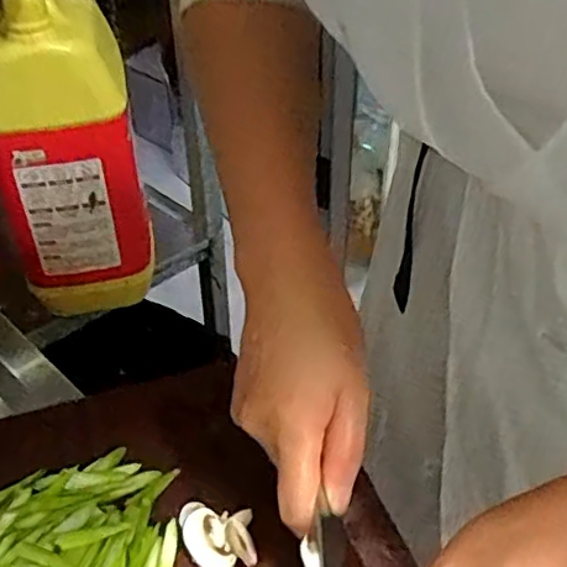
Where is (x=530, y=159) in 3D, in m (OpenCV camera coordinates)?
(0.083, -0.040, 0.249)

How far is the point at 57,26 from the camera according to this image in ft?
2.122

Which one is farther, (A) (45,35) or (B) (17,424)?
(A) (45,35)

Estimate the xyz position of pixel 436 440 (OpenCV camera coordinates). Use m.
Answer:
(0.119, 0.123, 0.541)

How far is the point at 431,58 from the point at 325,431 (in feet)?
0.535

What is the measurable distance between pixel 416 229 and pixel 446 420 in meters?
0.153

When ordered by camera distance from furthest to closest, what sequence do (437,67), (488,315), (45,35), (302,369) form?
1. (45,35)
2. (488,315)
3. (302,369)
4. (437,67)

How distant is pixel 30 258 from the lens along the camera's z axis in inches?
28.77

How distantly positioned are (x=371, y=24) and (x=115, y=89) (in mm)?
481

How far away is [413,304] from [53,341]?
49.5cm

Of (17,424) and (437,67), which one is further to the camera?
(17,424)

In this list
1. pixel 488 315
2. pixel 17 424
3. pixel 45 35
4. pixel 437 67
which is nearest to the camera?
pixel 437 67

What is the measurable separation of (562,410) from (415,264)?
134mm

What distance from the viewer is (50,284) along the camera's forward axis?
761mm

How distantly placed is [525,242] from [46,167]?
457 mm

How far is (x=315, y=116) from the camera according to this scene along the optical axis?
1.424 ft

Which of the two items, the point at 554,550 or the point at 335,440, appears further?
the point at 335,440

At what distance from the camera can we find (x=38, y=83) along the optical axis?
2.121 ft

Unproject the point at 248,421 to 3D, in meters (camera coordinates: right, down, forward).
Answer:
(-0.016, 0.066, 0.328)

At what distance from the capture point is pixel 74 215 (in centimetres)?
70.8

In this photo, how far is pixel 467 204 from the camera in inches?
17.10

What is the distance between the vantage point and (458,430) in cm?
52.5

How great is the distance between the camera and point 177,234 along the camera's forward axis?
911mm
